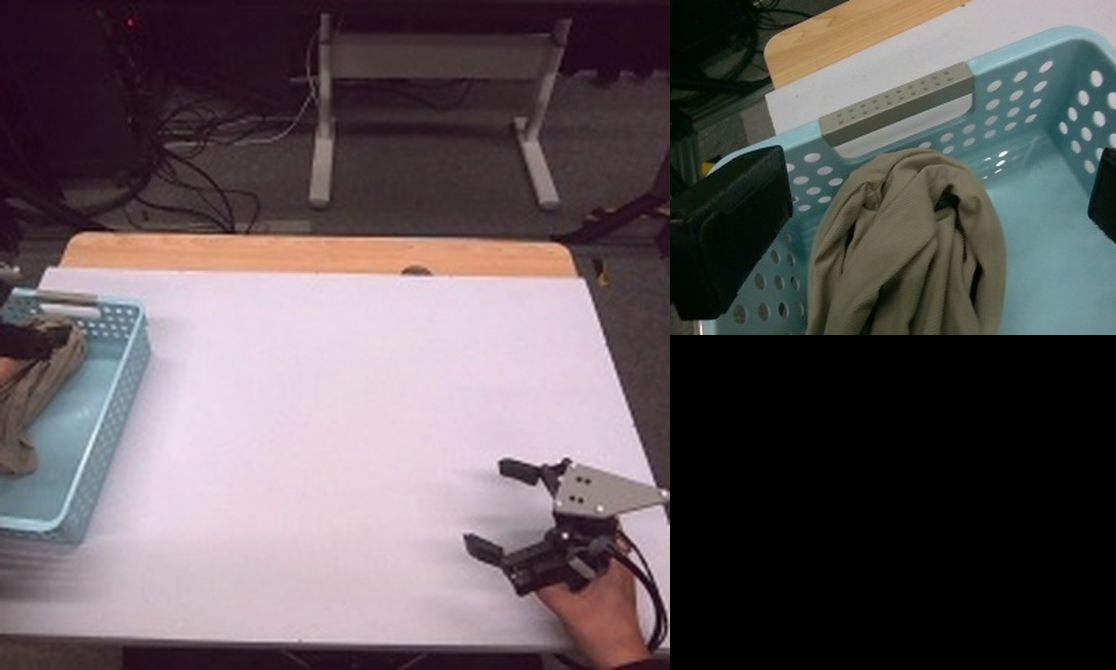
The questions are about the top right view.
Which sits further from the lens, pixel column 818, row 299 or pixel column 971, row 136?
Looking at pixel column 971, row 136 and pixel column 818, row 299, the one further back is pixel column 971, row 136.

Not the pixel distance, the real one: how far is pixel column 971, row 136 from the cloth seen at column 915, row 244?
The estimated distance from the cloth seen at column 915, row 244 to pixel column 971, row 136 is 96 mm.

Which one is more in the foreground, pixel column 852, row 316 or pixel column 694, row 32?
Between pixel column 852, row 316 and pixel column 694, row 32, the one closer to the camera is pixel column 852, row 316.

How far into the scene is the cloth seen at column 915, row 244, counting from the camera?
The cloth seen at column 915, row 244 lies at roughly 128 mm from the camera.

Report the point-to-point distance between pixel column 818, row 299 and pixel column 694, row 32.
distance from pixel column 818, row 299 to pixel column 694, row 32 is roughly 1468 mm

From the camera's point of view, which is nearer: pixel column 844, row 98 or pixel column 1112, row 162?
Of pixel column 844, row 98 and pixel column 1112, row 162, the one in front from the camera's view is pixel column 1112, row 162.

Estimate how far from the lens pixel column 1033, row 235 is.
The image puts pixel column 1033, row 235 at a depth of 188 mm.

